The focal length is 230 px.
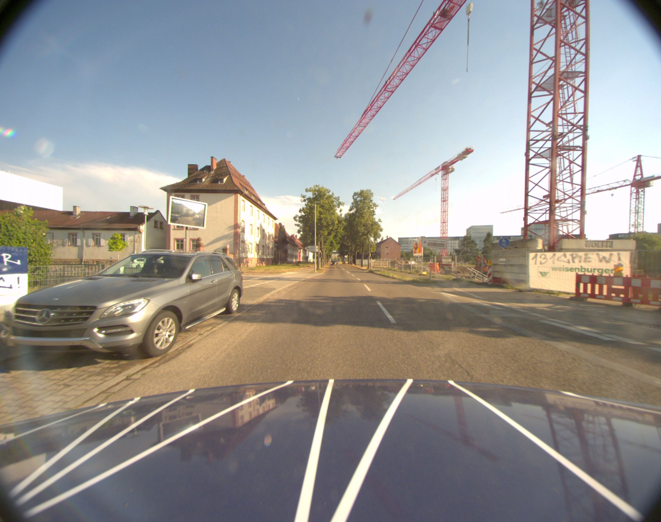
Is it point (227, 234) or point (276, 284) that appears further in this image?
point (227, 234)

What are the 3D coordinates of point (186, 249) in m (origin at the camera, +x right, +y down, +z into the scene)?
(-21.86, -2.11, 34.81)

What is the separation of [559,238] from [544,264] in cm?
641

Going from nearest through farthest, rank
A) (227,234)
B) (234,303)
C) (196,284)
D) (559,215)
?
(196,284) < (234,303) < (559,215) < (227,234)

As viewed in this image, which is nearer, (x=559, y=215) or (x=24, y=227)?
(x=24, y=227)

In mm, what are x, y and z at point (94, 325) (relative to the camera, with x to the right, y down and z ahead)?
(-3000, 779, 2940)

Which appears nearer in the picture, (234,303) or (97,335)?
(97,335)

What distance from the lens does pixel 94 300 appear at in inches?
134

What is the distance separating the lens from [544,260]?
35.5 ft

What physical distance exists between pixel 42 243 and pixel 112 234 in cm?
3522

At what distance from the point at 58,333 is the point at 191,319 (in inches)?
68.3

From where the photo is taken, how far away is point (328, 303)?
8.90m

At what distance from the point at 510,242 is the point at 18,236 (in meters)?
21.2

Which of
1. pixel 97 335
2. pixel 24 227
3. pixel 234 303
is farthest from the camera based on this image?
pixel 24 227

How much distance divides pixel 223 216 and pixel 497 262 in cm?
3397

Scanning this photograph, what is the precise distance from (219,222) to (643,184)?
120579 millimetres

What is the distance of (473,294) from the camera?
448 inches

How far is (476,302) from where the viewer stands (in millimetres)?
9235

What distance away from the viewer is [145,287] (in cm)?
409

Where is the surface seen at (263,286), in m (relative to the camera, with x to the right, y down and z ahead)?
(-4.08, 1.39, 13.82)

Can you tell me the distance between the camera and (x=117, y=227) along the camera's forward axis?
1356 inches

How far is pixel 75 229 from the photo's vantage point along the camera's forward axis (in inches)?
1366

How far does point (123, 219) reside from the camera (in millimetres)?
36578
